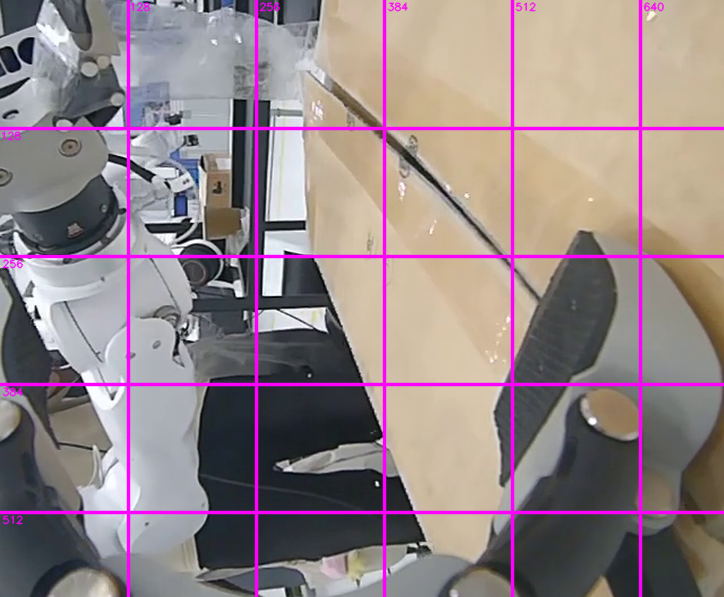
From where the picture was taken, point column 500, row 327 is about 15.1 cm away.
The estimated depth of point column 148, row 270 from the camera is 37.0 cm.
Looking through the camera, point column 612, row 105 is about 10.8 cm away.
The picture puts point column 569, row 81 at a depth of 11.7 cm.
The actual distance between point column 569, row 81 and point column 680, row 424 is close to 7.3 cm.
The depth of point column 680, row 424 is 8.1 cm.
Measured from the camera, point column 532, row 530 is 7.3 cm away.
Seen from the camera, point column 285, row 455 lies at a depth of 98.9 cm.
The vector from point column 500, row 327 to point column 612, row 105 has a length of 6.4 cm.
